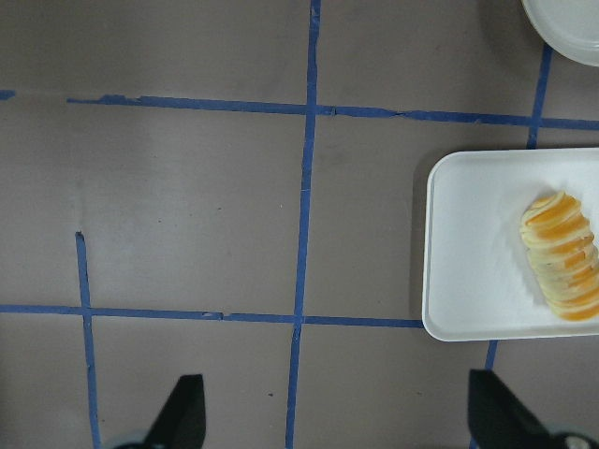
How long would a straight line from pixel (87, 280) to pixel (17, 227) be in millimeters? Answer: Around 93 mm
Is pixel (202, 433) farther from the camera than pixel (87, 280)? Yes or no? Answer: No
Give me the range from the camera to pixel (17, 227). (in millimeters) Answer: Around 475 mm
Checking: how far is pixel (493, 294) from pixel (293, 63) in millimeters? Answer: Around 342 mm
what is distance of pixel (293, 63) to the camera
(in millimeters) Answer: Around 438 mm
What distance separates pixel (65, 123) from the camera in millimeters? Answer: Around 447 mm
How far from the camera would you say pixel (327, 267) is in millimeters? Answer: Around 494 mm
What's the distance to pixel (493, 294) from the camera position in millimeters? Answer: Around 504 mm
